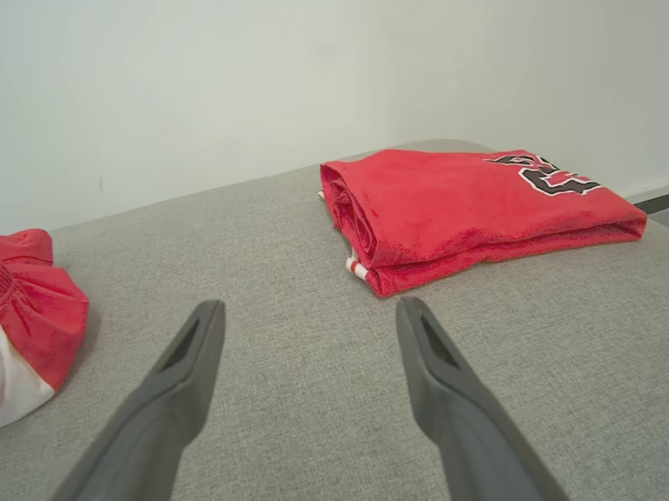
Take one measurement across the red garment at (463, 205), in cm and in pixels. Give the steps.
True size ≈ 19.6 cm
Edges: (342, 232), (585, 178)
Size in pixels = √((585 − 342)² + (232 − 178)²) = 249 px
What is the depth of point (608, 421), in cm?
19.9
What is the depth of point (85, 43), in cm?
54.8
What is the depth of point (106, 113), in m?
0.592
